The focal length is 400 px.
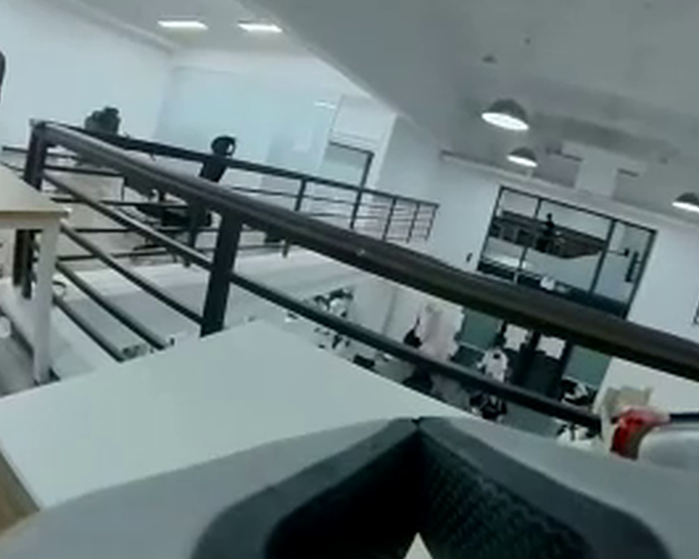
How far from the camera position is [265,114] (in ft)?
19.112

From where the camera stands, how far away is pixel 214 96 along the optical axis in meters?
6.099

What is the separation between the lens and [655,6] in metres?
2.608

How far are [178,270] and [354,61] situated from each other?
2.663 metres

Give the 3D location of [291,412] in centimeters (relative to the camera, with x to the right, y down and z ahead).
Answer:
(-9.8, 22.1, 66.1)

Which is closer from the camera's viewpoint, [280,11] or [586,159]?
[280,11]

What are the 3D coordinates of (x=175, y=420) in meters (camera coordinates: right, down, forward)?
(-0.255, 0.207, 0.566)

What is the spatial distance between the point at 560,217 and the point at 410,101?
3.618 m

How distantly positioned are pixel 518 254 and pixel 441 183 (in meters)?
1.981

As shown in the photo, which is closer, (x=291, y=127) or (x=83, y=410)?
(x=83, y=410)

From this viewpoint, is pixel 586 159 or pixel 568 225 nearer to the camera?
pixel 586 159

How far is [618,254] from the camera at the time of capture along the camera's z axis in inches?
249.32

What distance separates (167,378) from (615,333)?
2.768 feet

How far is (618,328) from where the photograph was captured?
0.708 metres

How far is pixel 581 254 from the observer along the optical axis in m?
6.569

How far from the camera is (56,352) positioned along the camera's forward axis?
5.490ft

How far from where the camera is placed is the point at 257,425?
1.990 ft

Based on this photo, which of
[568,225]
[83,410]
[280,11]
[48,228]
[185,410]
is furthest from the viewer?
[568,225]

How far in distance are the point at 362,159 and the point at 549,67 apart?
2.979 metres

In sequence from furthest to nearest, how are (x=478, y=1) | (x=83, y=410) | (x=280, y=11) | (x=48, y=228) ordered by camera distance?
(x=478, y=1) > (x=280, y=11) > (x=48, y=228) > (x=83, y=410)

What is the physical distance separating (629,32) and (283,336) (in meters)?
4.775

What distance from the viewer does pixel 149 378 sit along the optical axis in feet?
2.081

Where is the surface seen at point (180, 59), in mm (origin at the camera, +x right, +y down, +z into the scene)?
(-3101, -3777, 6261)
